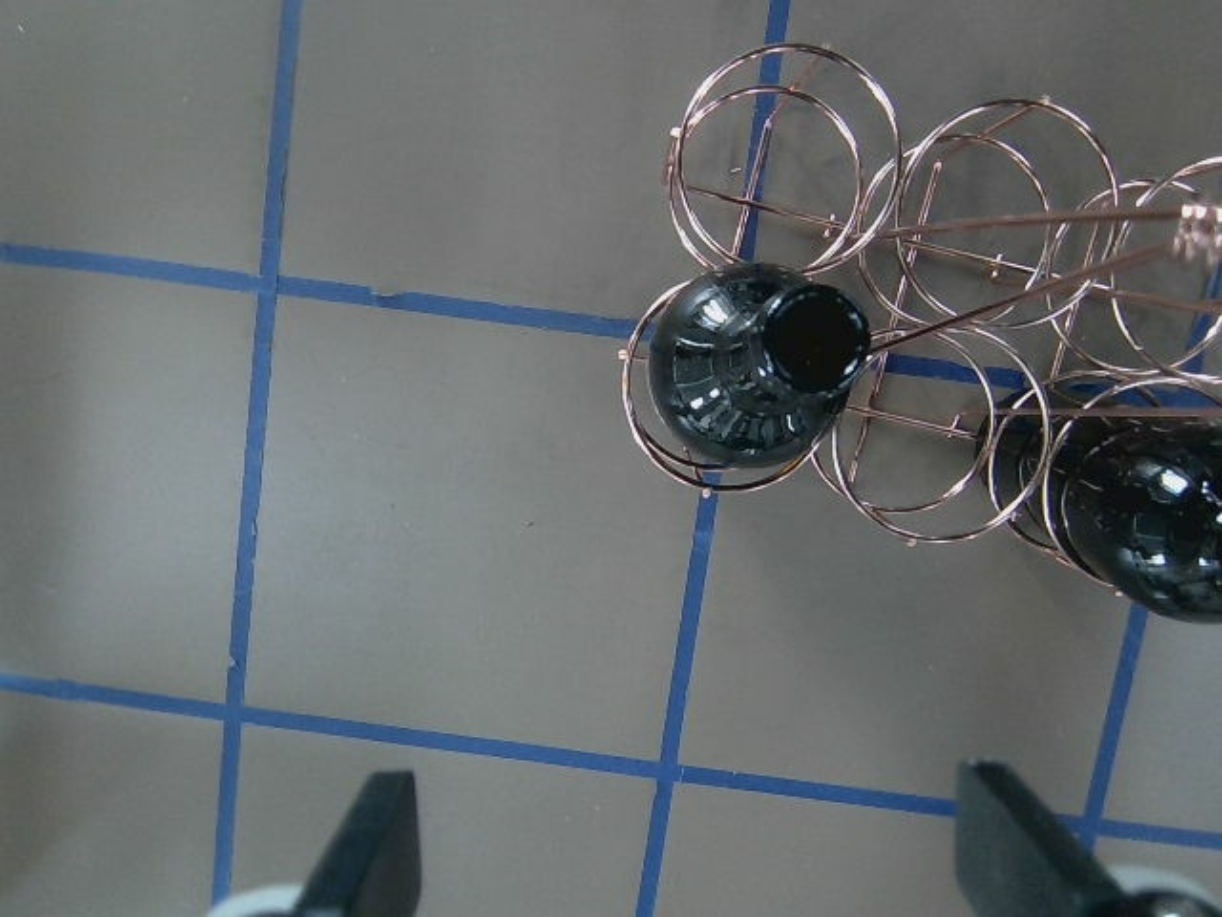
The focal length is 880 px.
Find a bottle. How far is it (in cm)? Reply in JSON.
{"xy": [757, 348], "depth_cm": 21.0}
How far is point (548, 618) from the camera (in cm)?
48.2
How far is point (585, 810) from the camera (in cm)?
49.7
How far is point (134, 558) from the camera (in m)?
0.483
